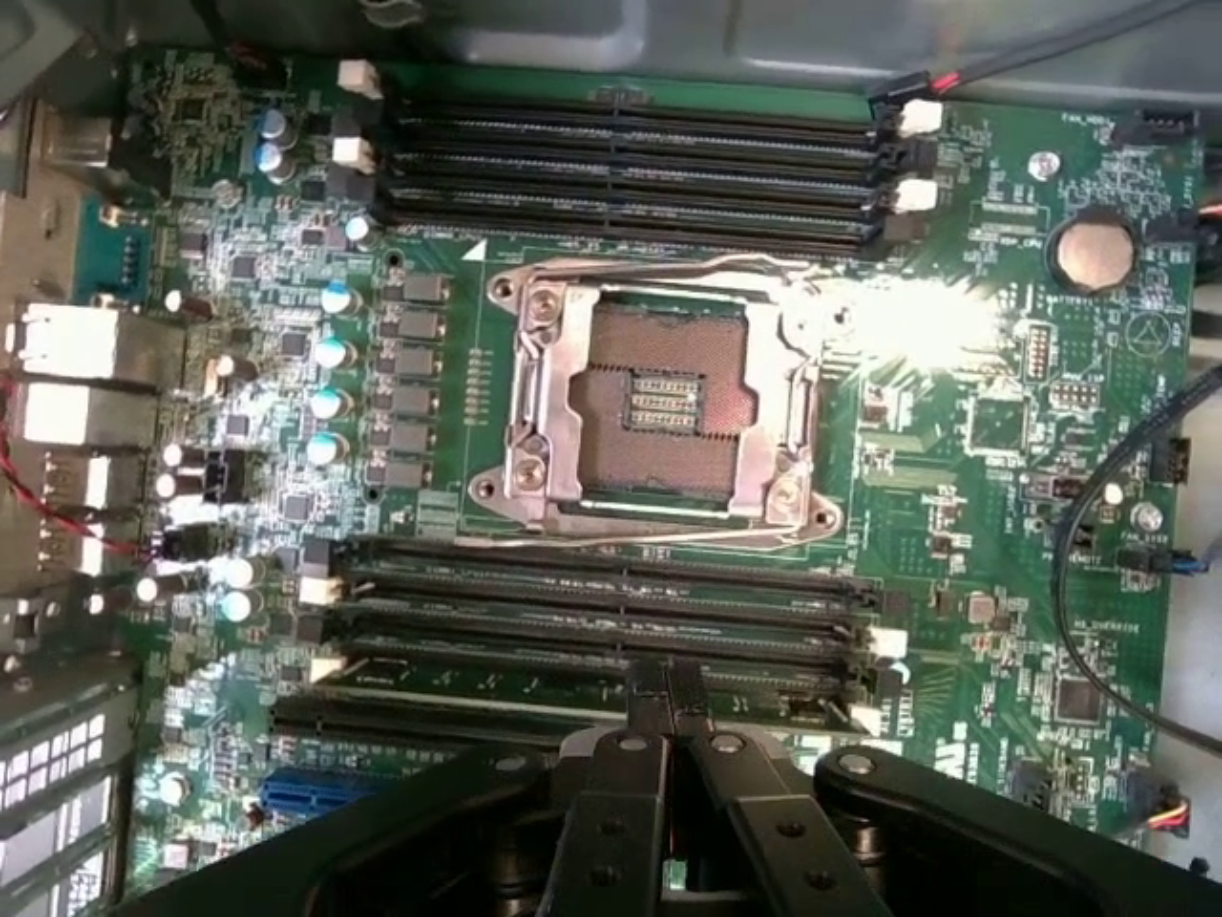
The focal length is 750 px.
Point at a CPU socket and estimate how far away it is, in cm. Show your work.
Position in the image: (663, 405)
Endpoints: (512, 401), (816, 401)
Size in pixels = 816 - 512 = 304 px
Real size: about 8.2 cm
Depth = focal length * real size / size in pixels = 750 * 8.2 / 304 = 20.2 cm
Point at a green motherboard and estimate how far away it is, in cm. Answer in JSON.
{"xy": [982, 383], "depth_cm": 20.5}
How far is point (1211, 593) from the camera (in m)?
0.201
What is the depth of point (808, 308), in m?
0.203
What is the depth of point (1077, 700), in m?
0.204
